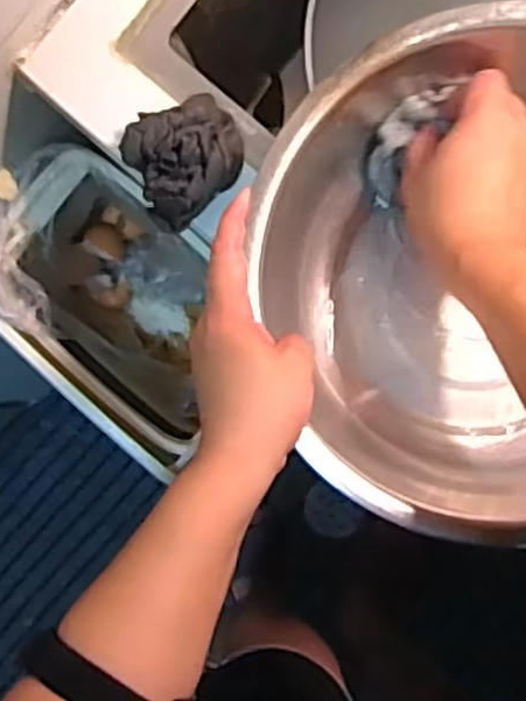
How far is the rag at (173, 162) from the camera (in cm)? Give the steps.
Endpoints: (140, 113), (195, 219)
Real span ≈ 7.4 cm
Span in pixels = √((195 - 140)² + (219 - 113)²) = 119 px
Focal length ≈ 770 px
Distance = focal length × real span / span in pixels = 770 × 7.4 / 119 = 47.9 cm
